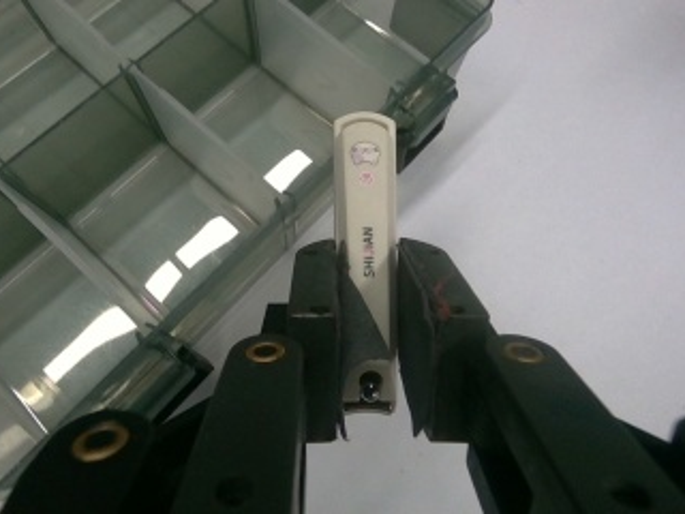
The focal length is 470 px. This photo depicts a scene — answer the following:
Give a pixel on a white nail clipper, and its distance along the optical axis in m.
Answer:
(364, 251), 0.092 m

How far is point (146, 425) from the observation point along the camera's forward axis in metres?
0.060

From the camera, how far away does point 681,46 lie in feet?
0.683

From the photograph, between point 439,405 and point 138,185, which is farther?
point 138,185

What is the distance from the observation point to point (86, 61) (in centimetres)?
16.6

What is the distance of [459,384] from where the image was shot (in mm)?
76

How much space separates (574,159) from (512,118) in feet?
0.095

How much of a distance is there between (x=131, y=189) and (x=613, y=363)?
180 mm

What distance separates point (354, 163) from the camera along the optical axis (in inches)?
3.66

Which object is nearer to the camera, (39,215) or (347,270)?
(347,270)

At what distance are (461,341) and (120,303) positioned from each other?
0.086m

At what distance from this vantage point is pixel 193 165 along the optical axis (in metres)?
0.168

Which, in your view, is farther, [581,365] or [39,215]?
[581,365]

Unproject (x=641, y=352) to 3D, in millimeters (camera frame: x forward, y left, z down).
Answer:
(167, -104, 33)

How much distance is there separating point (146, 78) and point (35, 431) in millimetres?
113

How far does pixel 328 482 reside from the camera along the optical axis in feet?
0.472

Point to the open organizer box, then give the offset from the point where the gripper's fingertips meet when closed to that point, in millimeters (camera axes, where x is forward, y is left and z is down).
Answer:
(80, 202), offset (41, 94, -26)

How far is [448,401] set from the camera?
0.248 ft

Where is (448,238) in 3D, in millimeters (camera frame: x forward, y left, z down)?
(171, -38, -7)
